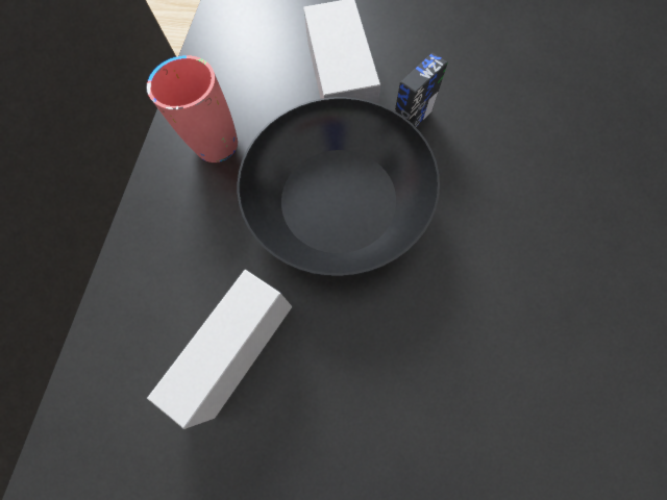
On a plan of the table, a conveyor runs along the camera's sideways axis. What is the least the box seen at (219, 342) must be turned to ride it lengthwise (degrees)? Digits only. 57
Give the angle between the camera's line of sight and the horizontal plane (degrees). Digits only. 71
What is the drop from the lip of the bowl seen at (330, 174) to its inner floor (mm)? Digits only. 37
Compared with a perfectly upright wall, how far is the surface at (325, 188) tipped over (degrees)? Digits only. 90
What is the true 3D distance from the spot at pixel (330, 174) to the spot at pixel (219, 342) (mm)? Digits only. 178
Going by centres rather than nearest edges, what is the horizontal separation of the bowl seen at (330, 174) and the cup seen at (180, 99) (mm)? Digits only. 141
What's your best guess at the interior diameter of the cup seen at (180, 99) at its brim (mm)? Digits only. 49
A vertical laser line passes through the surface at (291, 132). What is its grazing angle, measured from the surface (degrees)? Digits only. 37
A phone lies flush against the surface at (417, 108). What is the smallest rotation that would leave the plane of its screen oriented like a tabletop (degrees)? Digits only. 90
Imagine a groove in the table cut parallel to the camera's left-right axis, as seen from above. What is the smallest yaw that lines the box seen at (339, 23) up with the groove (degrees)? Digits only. 79
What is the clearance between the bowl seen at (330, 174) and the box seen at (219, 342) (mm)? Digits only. 21
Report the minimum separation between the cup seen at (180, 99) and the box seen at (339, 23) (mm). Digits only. 86
